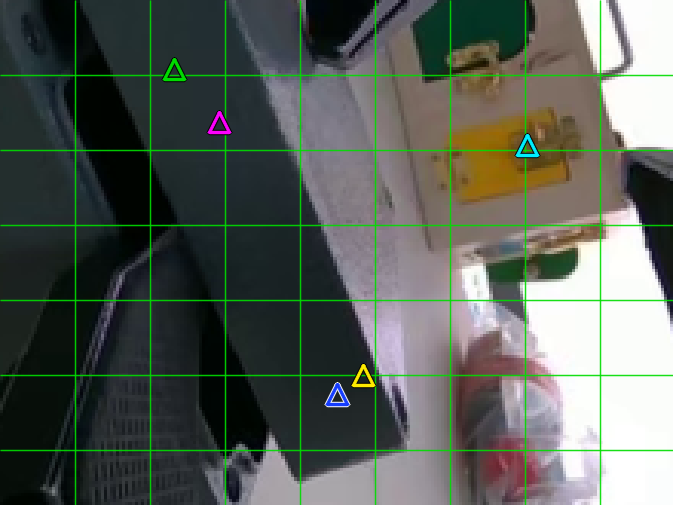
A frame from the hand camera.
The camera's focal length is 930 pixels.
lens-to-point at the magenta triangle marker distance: 4 inches.
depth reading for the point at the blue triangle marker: 4 inches.
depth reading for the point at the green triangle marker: 4 inches.
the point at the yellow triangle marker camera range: 4 inches.
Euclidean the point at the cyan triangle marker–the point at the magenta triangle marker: 21 inches.
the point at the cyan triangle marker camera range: 24 inches.
